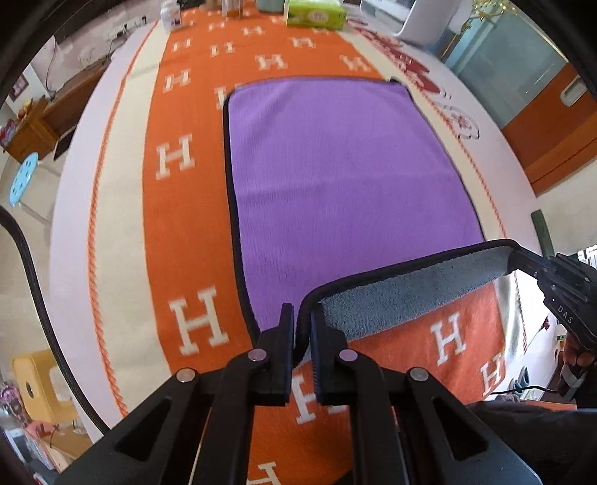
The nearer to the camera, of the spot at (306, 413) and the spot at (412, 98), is the spot at (306, 413).
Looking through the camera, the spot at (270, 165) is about 21.0 centimetres away.
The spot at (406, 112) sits 26.0 centimetres from the camera.
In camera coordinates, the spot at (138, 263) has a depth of 17.6 centimetres.
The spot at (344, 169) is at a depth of 21.9 centimetres.
